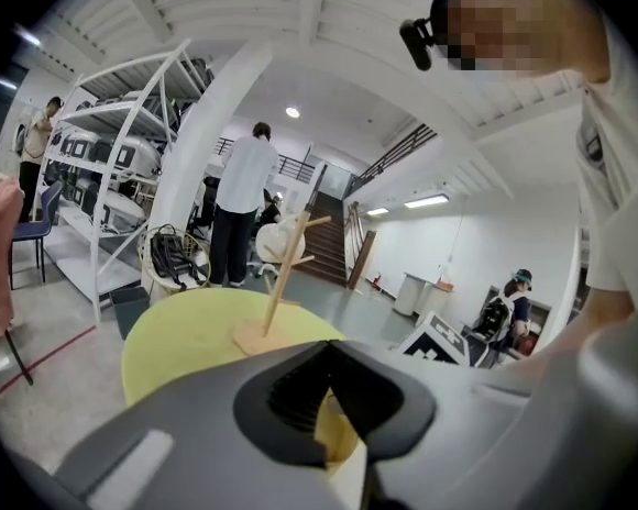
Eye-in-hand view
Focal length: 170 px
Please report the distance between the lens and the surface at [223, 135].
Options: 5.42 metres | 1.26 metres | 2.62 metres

5.42 metres

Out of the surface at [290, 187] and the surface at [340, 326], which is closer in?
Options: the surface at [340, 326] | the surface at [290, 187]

the surface at [340, 326]

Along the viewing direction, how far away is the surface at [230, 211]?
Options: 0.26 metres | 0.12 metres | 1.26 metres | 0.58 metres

1.26 metres

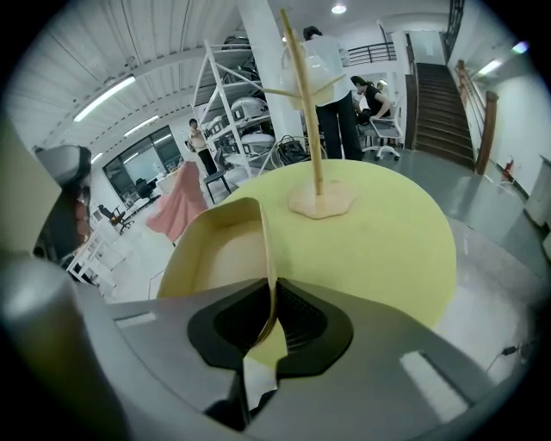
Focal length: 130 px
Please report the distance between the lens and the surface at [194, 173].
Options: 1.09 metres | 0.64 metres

1.09 metres

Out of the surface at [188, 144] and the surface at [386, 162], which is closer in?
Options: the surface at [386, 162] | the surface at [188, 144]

the surface at [386, 162]

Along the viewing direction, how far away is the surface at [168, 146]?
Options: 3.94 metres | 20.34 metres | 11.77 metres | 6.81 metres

3.94 metres

